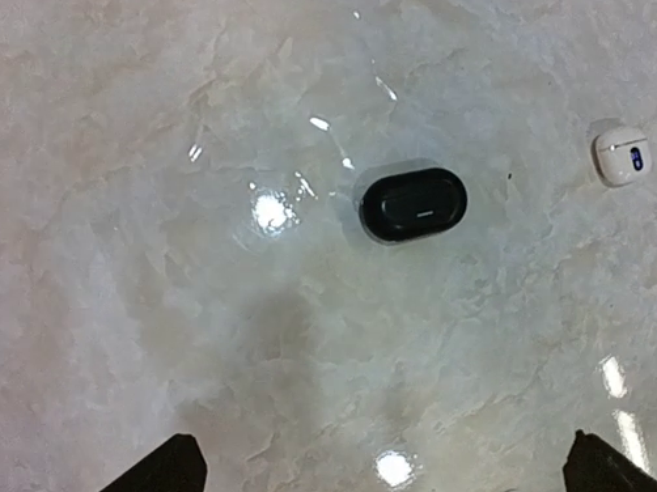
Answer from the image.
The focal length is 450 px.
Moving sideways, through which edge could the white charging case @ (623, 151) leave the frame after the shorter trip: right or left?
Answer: right
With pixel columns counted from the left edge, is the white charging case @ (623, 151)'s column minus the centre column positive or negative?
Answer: positive
